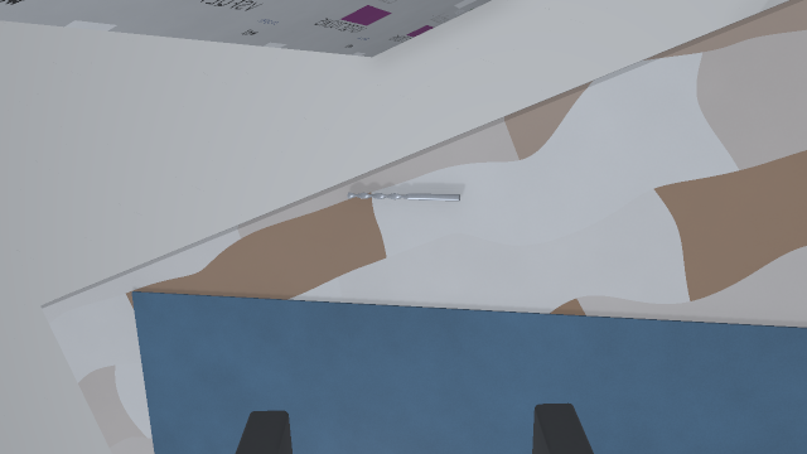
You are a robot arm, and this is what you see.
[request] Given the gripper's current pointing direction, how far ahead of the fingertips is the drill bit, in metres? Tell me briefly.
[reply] It's 0.189 m.
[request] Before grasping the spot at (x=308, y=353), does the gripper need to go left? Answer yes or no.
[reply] Yes.
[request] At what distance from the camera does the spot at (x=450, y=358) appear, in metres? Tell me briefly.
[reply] It's about 0.324 m away.
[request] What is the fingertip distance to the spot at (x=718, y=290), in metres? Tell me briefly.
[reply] About 0.208 m from the spot at (x=718, y=290).
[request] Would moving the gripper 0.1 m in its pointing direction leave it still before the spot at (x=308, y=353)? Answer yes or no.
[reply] Yes.
